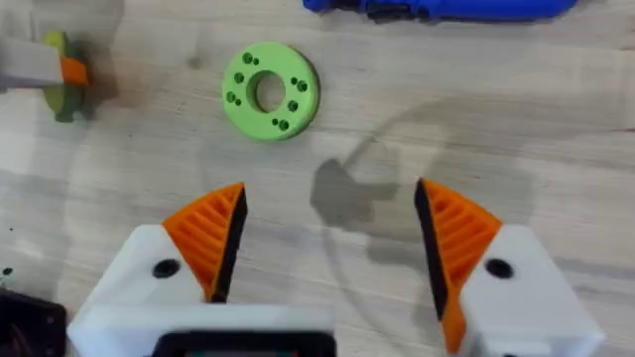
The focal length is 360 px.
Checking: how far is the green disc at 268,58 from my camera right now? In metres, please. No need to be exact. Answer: The green disc at 268,58 sits about 0.32m away.
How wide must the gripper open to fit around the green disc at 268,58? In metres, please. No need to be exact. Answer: 0.09m wide.
